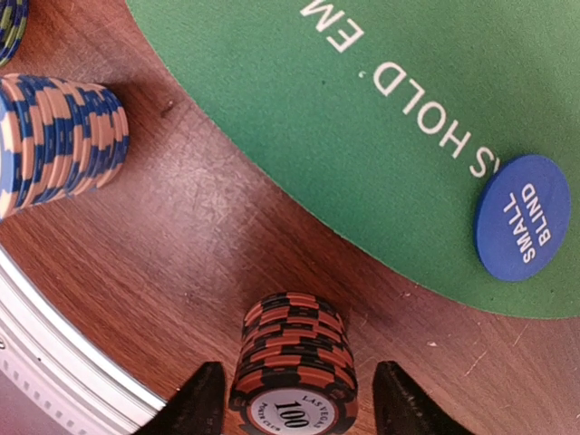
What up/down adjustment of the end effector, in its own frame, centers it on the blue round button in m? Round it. 0.05 meters up
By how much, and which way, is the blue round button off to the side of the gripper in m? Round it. 0.08 meters right
